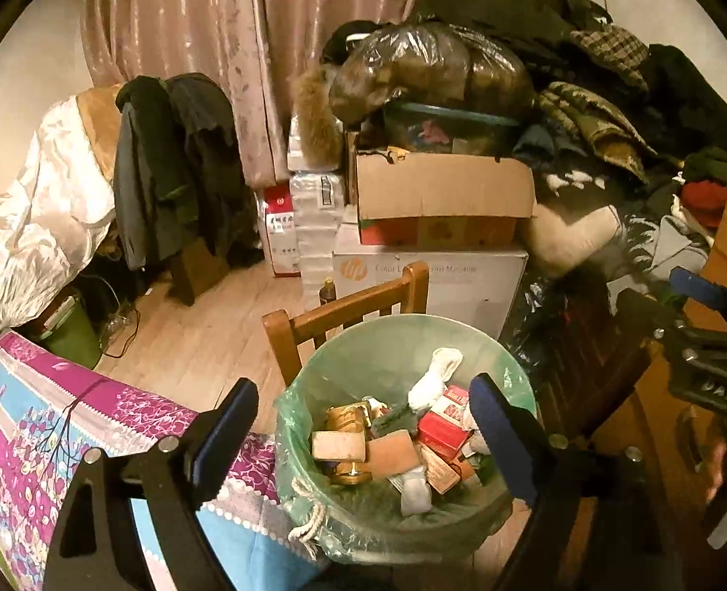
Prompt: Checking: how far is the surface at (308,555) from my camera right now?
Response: 7 inches

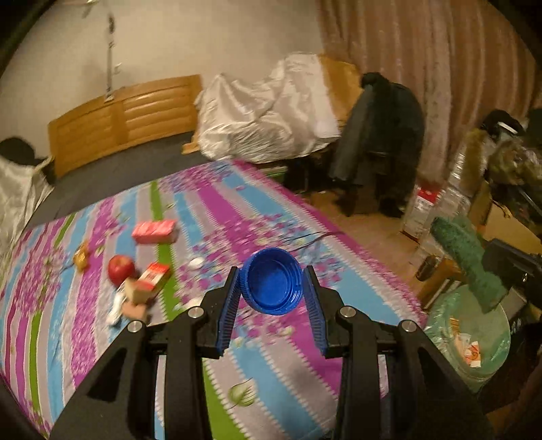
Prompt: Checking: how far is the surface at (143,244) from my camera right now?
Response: 19 inches

